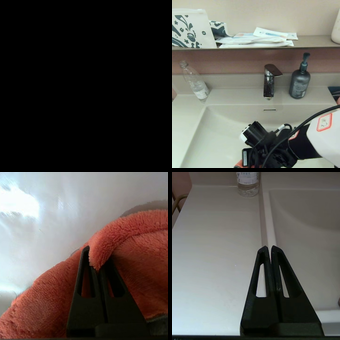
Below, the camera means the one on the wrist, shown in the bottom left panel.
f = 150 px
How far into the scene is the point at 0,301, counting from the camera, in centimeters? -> 18.2 centimeters
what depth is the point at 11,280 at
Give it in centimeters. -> 17.1 centimeters
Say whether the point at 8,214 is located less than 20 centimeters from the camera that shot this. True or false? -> True
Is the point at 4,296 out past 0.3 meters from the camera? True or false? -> False
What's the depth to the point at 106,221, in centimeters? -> 12.9 centimeters
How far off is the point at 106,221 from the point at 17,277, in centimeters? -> 11.3 centimeters
